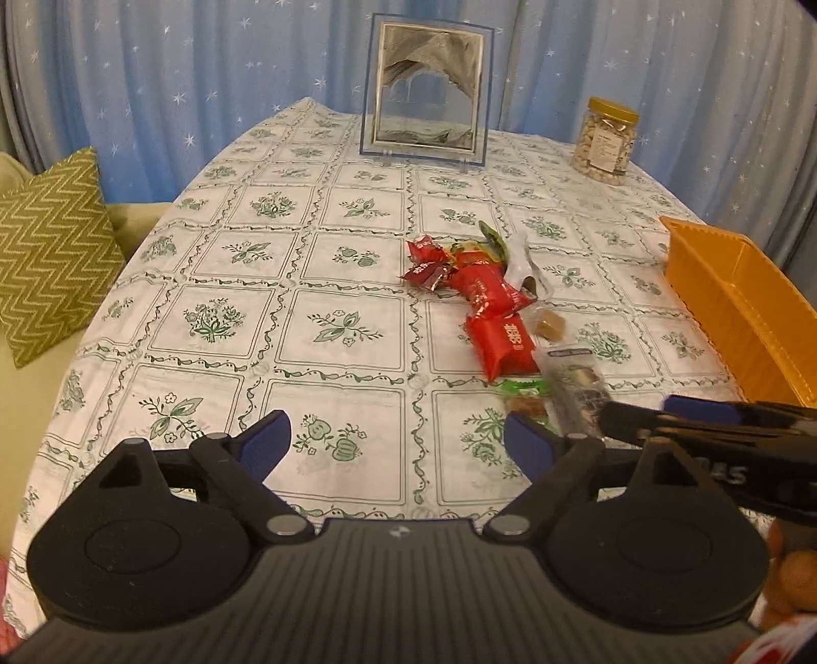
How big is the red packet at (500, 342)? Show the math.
Physical size ~ 3.7 cm
Edge pixels: (496, 317), (507, 374)
Apparent size = sqrt((507 - 496)**2 + (374 - 317)**2) = 58 px
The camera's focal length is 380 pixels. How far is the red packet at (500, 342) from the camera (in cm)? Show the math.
Distance = focal length * physical size / apparent size = 380 * 3.7 / 58 = 24.2 cm
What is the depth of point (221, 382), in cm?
22.2
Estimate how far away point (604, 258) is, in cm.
37.3
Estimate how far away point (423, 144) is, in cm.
48.1
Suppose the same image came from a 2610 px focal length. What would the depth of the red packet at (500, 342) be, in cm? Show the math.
Distance = focal length * physical size / apparent size = 2610 * 3.7 / 58 = 166.5 cm
